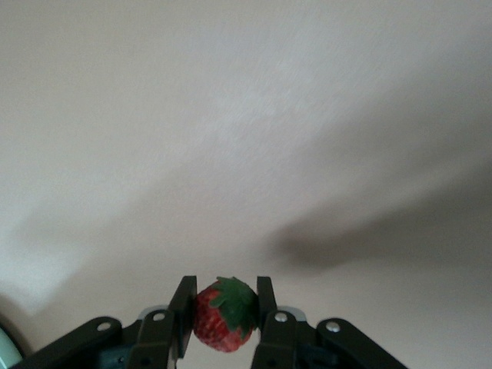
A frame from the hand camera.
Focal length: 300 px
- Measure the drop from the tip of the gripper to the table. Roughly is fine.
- I'd estimate 6 cm.
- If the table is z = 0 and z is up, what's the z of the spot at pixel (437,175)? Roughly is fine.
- It's 0 cm up.
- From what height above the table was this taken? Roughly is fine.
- It's 20 cm up.
